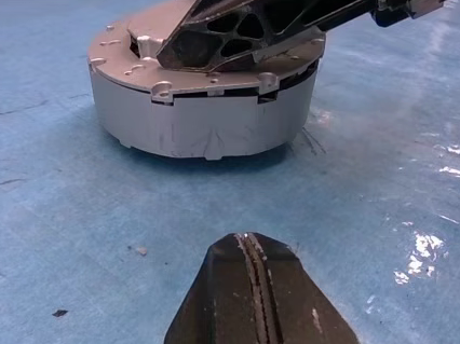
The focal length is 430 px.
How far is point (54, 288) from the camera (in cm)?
11.8
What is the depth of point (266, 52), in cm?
13.9
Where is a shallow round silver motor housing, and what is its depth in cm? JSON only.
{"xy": [179, 113], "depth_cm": 14.4}
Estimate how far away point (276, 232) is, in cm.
13.8
